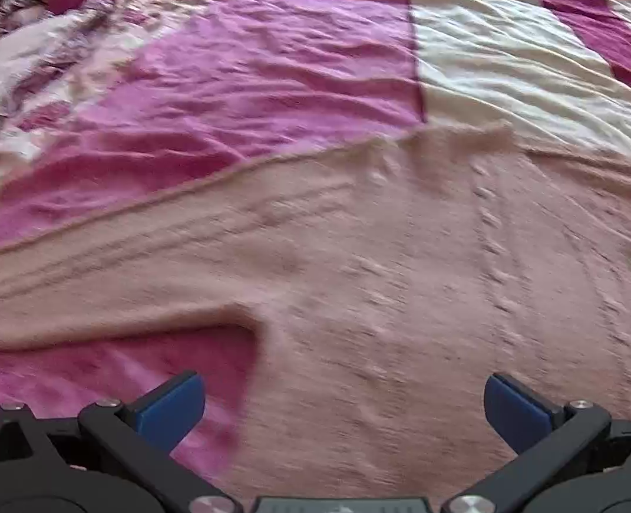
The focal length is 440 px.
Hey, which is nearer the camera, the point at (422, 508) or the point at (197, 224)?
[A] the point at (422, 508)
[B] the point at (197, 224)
[A] the point at (422, 508)
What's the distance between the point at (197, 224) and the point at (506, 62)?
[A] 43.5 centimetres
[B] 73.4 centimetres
[A] 43.5 centimetres
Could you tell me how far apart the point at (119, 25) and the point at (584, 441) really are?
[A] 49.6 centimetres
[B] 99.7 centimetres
[B] 99.7 centimetres
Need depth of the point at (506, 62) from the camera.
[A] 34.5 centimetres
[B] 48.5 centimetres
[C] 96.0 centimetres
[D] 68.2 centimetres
[B] 48.5 centimetres
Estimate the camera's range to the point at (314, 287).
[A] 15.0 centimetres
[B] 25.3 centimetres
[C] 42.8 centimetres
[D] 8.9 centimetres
[B] 25.3 centimetres
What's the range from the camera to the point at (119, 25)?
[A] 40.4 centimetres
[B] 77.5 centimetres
[B] 77.5 centimetres
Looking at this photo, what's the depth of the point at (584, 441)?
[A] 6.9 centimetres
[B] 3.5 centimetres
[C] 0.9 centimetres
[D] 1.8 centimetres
[A] 6.9 centimetres
